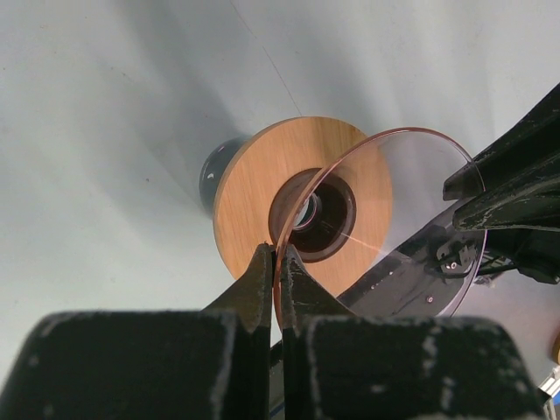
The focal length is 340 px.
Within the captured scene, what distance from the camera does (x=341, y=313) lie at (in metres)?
0.078

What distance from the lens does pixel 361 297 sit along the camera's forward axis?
0.206 meters

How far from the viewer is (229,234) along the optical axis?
0.188 meters

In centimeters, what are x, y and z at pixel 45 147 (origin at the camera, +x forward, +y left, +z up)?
(26.2, 18.3, 5.0)

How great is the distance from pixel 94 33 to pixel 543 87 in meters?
0.561

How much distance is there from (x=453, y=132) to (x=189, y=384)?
0.474 metres

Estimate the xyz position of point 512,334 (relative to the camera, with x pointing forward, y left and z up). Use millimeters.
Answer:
(605, -410, -218)

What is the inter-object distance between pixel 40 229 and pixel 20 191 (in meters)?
0.033

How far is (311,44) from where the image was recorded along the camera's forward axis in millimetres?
327

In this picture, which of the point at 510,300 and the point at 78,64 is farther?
the point at 510,300

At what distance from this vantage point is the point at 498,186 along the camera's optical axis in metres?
0.148

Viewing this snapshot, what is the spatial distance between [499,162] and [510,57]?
0.393 meters

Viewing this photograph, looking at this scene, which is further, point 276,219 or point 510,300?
point 510,300

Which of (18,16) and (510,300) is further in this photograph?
(510,300)

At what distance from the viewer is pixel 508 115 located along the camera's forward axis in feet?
1.525

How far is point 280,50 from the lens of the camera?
0.317m

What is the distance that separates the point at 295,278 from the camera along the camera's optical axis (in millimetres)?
104

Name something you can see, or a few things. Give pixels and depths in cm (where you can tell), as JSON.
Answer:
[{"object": "dripper", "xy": [411, 201]}, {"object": "cup", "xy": [214, 171], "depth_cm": 31.8}, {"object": "tan ring", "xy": [263, 184]}]
